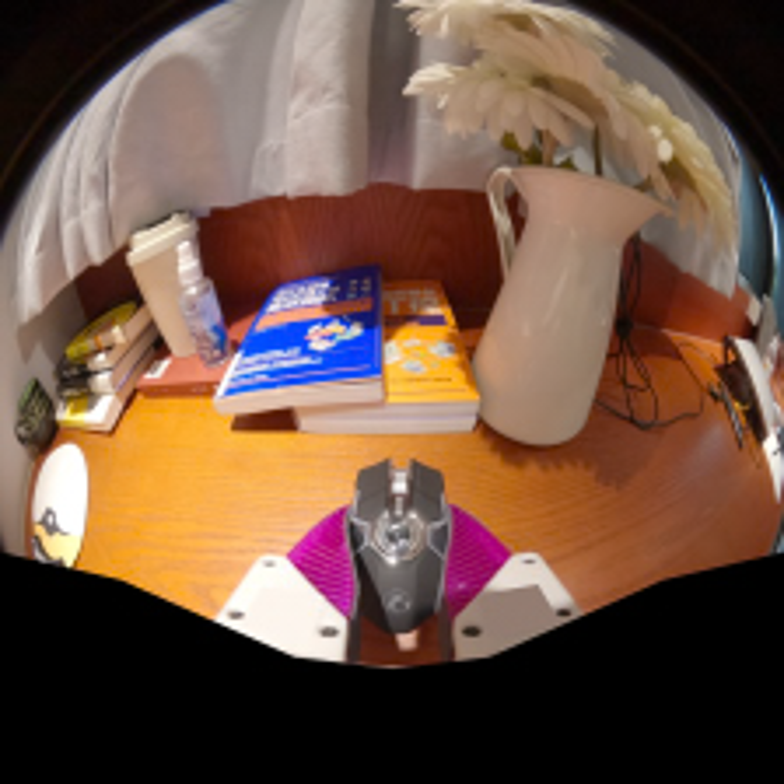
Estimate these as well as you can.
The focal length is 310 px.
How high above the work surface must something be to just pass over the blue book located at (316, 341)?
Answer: approximately 2.5 inches
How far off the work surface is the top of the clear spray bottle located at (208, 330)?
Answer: approximately 5.9 inches
